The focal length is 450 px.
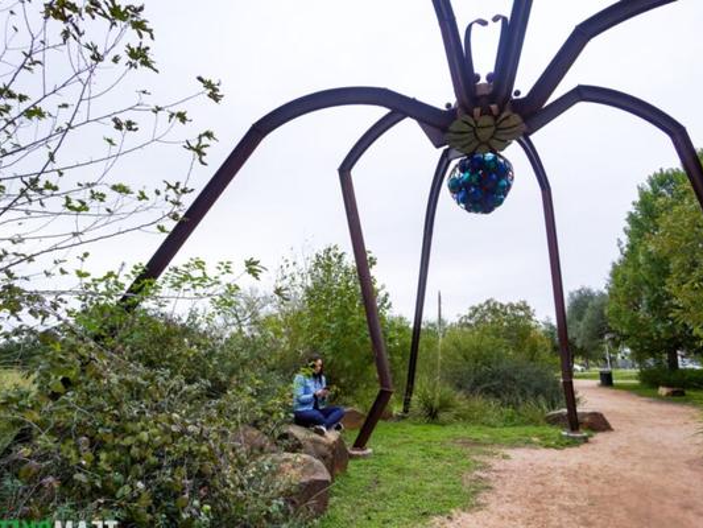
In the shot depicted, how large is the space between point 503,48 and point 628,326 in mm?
14455

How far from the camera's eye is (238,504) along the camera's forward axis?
7.49ft

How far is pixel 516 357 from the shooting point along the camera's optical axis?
1101 centimetres

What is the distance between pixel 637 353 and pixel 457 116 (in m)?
15.9

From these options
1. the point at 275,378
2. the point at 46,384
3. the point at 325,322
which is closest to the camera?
the point at 46,384

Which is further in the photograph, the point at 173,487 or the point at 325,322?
the point at 325,322

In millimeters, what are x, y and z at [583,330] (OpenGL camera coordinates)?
(12139, -3487, -23533)

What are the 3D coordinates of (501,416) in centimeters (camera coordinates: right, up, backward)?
(267, -271, -800)

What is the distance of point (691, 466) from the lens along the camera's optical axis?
4.76 meters

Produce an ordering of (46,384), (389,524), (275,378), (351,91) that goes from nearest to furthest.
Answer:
1. (46,384)
2. (389,524)
3. (351,91)
4. (275,378)

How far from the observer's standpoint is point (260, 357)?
4.99m

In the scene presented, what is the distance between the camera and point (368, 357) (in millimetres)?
8617

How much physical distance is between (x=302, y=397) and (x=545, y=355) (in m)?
9.59

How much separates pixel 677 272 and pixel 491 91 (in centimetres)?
952

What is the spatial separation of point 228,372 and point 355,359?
4.32 m

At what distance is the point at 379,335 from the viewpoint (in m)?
4.98

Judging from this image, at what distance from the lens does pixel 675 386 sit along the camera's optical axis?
46.8 ft

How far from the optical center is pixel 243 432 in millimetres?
3389

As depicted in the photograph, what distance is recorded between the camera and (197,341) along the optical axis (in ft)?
13.3

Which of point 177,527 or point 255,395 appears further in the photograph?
point 255,395

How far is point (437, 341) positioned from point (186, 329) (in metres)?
8.28

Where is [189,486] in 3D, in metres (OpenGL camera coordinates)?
(-0.77, -1.05, -2.12)

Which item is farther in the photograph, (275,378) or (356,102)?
(275,378)
